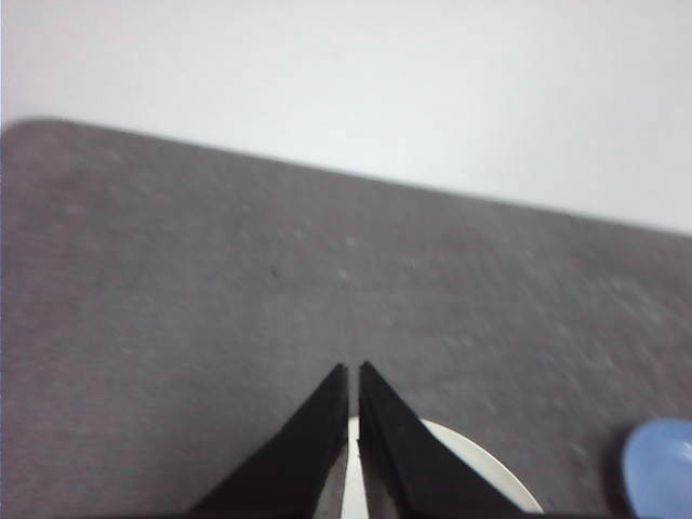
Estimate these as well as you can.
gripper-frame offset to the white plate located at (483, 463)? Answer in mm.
98 millimetres right, 207 millimetres down, 194 millimetres forward
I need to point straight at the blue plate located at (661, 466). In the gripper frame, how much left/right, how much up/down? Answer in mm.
267 millimetres right, 248 millimetres down
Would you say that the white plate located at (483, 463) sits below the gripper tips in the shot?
yes
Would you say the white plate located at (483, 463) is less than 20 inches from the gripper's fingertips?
yes
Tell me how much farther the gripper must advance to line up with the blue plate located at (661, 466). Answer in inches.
9.2 inches
